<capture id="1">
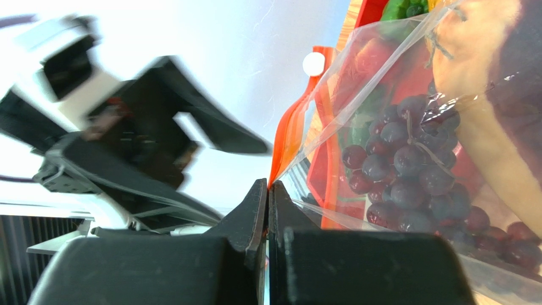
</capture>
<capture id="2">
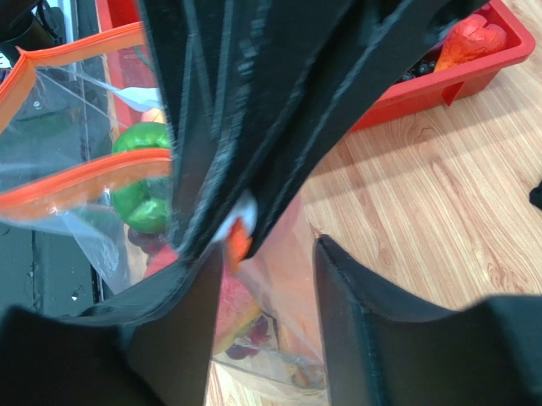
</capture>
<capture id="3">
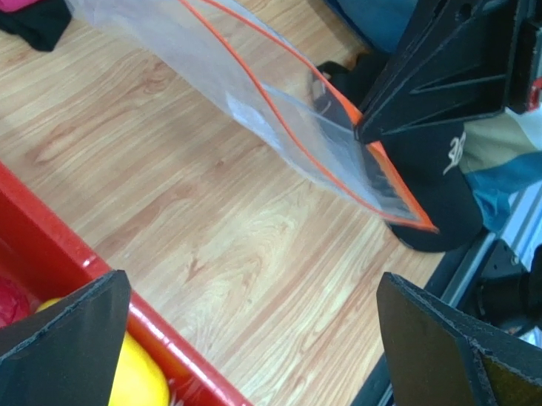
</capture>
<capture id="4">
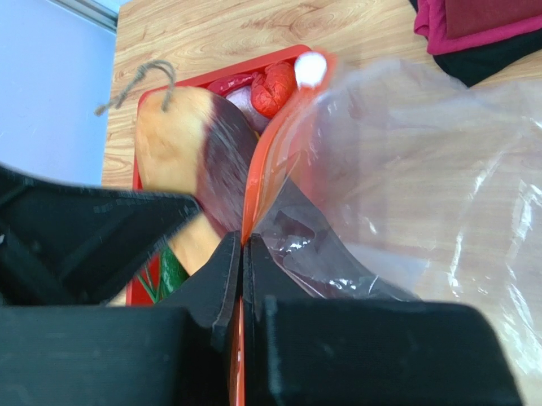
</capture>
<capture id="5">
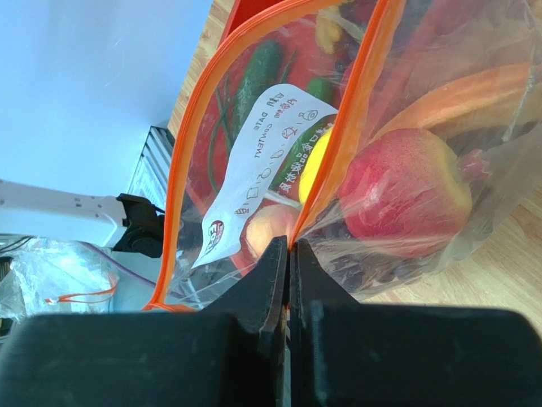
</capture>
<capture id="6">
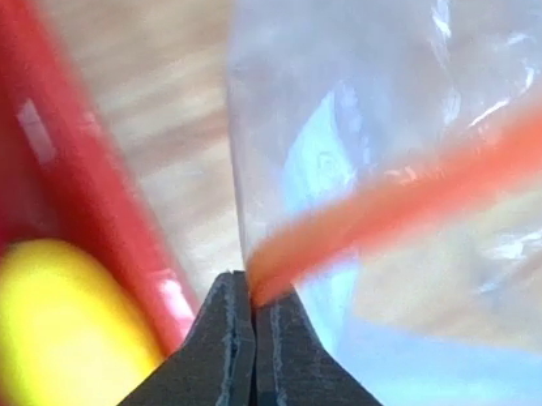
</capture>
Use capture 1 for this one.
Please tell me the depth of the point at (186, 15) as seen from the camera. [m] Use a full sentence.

The point at (186, 15) appears at a camera distance of 0.674 m.

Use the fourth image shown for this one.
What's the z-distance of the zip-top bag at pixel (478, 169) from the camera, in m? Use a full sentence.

As far as I can tell, the zip-top bag at pixel (478, 169) is 0.363 m from the camera.

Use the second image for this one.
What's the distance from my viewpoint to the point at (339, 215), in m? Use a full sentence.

The camera sees the point at (339, 215) at a depth of 0.397 m.

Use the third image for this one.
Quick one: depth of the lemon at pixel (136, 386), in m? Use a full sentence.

From the lens, the lemon at pixel (136, 386) is about 0.310 m away.

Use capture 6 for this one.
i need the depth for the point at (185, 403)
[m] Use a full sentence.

The camera is separated from the point at (185, 403) by 0.087 m.

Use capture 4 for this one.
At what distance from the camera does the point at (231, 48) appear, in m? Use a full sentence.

The point at (231, 48) lies at roughly 0.549 m from the camera.

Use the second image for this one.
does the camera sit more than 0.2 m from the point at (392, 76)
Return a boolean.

False

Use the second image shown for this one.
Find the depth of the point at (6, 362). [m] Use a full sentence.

Seen from the camera, the point at (6, 362) lies at a depth of 0.035 m.

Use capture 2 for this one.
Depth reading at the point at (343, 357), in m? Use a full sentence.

From the lens, the point at (343, 357) is about 0.094 m away.

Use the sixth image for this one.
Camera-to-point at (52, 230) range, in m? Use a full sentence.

The distance between the lens and the point at (52, 230) is 0.349 m.

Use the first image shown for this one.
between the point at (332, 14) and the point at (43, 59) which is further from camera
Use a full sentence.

Of the point at (332, 14) and the point at (43, 59), the one with the larger depth is the point at (332, 14).

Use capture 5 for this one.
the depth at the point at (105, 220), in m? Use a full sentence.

Along the camera's viewing axis, the point at (105, 220) is 0.520 m out.

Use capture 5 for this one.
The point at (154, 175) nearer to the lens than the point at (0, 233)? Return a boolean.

False

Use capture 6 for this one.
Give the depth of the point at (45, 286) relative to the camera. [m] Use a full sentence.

The distance between the lens and the point at (45, 286) is 0.302 m.

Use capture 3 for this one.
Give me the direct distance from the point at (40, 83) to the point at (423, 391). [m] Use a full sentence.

The estimated distance from the point at (423, 391) to the point at (40, 83) is 0.410 m.

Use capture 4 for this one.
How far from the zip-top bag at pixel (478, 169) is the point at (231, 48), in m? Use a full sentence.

The actual distance between the point at (231, 48) and the zip-top bag at pixel (478, 169) is close to 0.377 m.

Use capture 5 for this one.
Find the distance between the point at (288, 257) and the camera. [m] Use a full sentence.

The picture puts the point at (288, 257) at a depth of 0.122 m.

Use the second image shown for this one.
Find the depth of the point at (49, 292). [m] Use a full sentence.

The point at (49, 292) lies at roughly 0.377 m from the camera.

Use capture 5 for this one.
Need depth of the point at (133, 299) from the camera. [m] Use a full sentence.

From where the picture was taken, the point at (133, 299) is about 0.857 m away.

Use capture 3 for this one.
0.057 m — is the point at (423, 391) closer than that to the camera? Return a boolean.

False

